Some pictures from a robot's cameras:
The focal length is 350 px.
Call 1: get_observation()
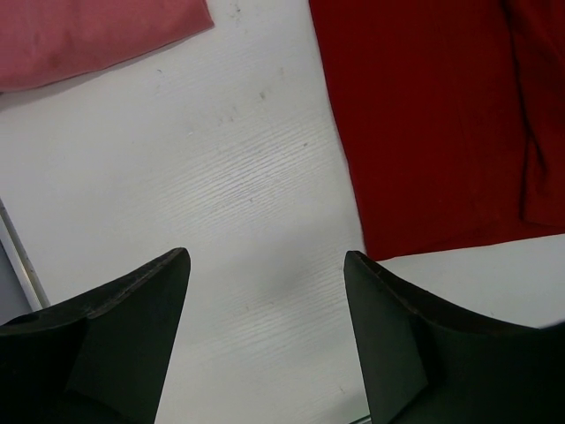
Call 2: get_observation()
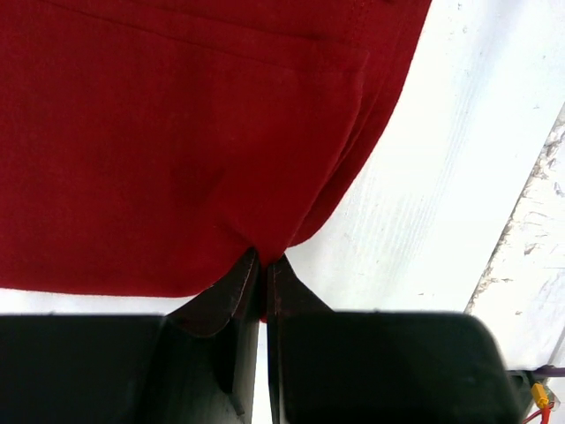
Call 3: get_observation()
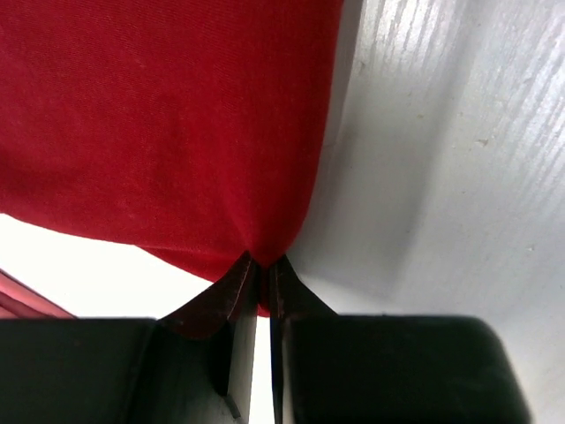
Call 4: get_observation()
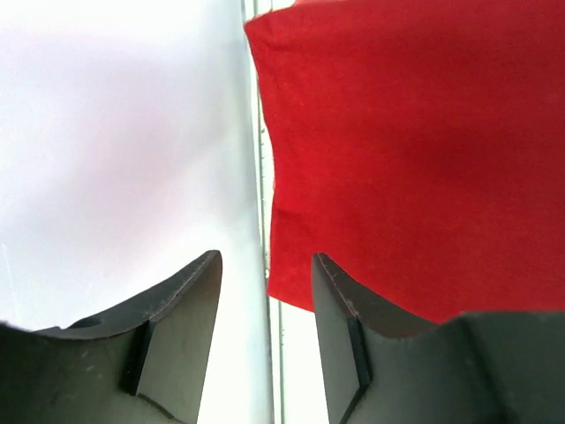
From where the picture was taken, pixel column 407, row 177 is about 8.3 inches away.
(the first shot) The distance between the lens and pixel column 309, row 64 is 13.1 inches.
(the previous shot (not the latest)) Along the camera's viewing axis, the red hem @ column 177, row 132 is 5.1 inches out.
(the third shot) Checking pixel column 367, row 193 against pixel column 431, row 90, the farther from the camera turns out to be pixel column 367, row 193.
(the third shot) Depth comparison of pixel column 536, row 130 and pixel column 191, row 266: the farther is pixel column 191, row 266.
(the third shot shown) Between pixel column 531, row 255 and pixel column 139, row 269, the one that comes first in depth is pixel column 531, row 255.
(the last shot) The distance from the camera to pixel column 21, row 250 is 8.0 inches.
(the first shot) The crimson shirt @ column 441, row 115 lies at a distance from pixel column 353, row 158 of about 3.7 inches.
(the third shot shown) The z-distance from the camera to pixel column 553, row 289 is 4.2 inches.
